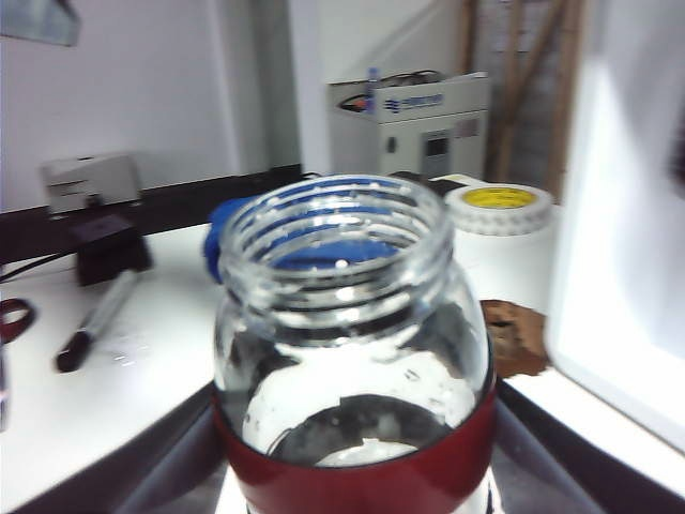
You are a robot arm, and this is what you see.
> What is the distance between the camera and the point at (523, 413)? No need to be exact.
3 in
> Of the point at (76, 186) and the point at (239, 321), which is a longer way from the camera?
the point at (76, 186)
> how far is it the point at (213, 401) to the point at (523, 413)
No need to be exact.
2 in
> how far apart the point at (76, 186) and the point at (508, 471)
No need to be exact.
126 in
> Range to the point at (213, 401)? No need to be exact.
4 in
